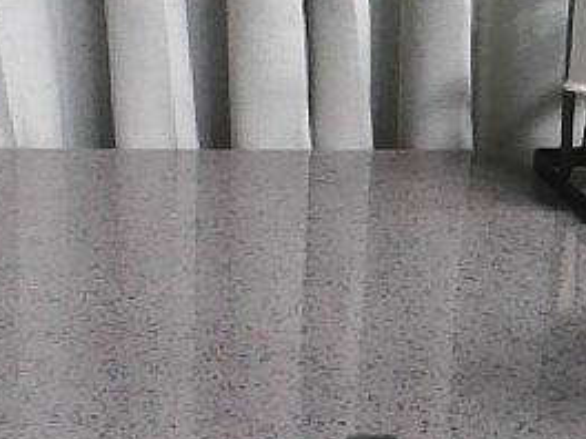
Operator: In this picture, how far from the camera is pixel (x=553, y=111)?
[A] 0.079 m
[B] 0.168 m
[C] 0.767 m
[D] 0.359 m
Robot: [C] 0.767 m
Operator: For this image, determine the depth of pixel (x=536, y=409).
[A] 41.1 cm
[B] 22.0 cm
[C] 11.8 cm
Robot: [A] 41.1 cm
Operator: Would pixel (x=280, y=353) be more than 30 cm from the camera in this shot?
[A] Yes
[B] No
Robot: [A] Yes
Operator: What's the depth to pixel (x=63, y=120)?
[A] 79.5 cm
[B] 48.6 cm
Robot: [A] 79.5 cm
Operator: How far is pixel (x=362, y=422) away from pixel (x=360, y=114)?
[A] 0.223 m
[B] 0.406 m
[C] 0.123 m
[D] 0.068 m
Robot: [B] 0.406 m
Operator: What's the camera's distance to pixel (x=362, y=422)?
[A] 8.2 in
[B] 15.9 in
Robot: [B] 15.9 in
